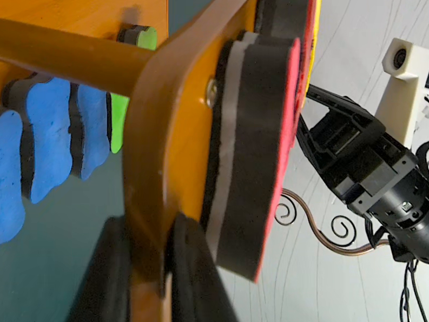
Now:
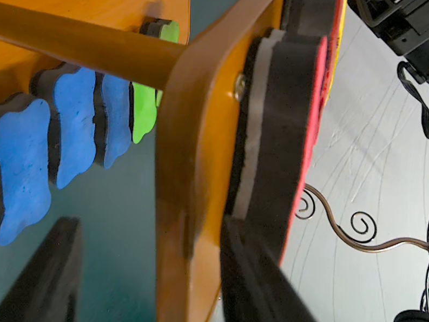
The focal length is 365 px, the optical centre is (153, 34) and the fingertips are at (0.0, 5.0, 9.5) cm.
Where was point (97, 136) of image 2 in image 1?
[73, 146]
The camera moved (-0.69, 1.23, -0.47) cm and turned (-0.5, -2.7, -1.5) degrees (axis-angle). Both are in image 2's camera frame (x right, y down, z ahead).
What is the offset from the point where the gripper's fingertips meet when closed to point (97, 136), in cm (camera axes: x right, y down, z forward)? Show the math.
Match in image 1: (73, 146)
Lens distortion: small
Without the rotation = (73, 146) rotated by (0.5, 2.7, 1.5) degrees = (88, 140)
Shift in x = 88 − 97 = -9 px, too small to triangulate
Depth by eye ≈ 25.4 cm
Right of the camera ≈ -3.9 cm
Down from the camera ≈ 6.6 cm
From the fingertips = (right, down, depth) − fingertips = (-3.9, 6.6, 25.4) − (0.0, 5.0, 9.5) = (-3.9, 1.6, 15.9) cm
Between the fingers? no
